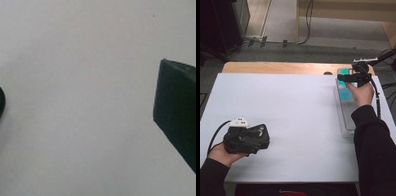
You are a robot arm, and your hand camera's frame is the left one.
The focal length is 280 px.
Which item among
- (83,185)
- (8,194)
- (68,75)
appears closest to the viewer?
(8,194)

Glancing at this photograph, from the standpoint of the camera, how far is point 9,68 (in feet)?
0.56

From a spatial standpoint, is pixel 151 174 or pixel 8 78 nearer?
pixel 8 78

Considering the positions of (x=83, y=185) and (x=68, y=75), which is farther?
(x=68, y=75)

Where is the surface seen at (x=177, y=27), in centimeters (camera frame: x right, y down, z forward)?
(6.9, -6.3, 26.5)

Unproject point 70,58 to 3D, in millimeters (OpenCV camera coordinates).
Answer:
(-19, -27, 196)

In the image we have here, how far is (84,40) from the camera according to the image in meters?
0.21

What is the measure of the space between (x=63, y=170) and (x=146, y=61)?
112 mm

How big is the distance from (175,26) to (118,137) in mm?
129

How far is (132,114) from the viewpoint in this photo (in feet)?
0.67

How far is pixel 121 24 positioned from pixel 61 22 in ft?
0.18

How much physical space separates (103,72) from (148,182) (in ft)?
0.25

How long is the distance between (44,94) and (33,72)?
16mm

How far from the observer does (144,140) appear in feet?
0.66

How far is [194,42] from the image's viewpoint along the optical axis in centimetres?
26.8

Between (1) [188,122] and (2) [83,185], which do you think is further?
(2) [83,185]

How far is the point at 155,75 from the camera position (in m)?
0.23

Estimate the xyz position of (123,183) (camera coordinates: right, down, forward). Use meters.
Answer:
(0.014, 0.051, 0.180)

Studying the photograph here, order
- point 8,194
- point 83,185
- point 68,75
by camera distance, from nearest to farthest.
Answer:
point 8,194, point 83,185, point 68,75

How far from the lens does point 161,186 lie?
19.3cm

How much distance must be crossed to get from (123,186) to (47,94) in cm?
7.2

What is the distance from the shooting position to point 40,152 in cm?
16.1

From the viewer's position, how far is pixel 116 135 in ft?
0.62
